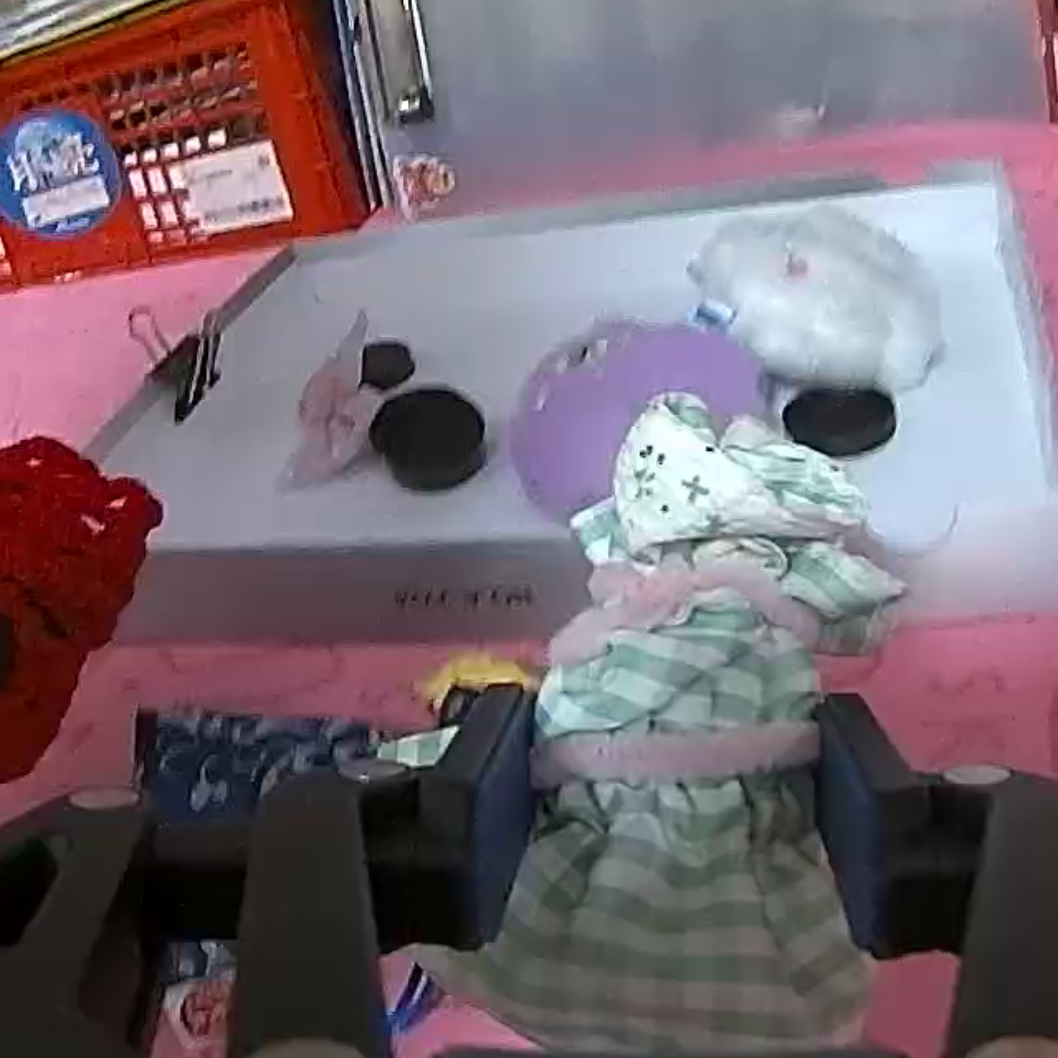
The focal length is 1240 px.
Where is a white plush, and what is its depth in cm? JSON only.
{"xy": [829, 296], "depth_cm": 35.1}
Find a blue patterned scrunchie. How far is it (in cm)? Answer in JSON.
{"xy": [242, 751], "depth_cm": 23.2}
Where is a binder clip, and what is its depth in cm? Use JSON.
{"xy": [192, 362], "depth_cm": 42.1}
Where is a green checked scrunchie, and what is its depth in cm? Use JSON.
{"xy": [713, 627], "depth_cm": 13.8}
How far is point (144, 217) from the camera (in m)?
0.639
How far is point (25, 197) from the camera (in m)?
0.647
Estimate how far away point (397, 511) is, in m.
0.366
